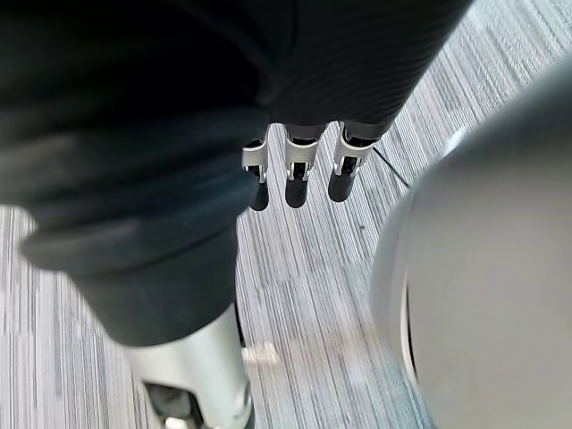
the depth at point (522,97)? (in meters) 0.103 m
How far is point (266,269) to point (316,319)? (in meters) 0.159 m
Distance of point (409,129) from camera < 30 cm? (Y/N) N
